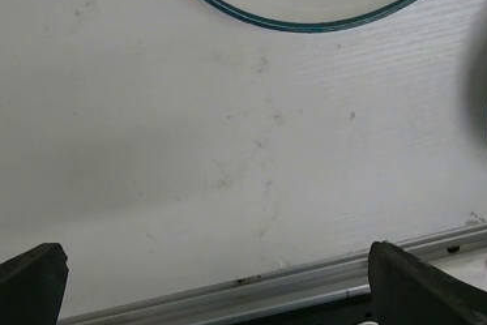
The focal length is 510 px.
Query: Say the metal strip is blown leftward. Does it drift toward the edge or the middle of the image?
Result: The middle
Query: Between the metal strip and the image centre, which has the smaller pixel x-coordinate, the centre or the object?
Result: The centre
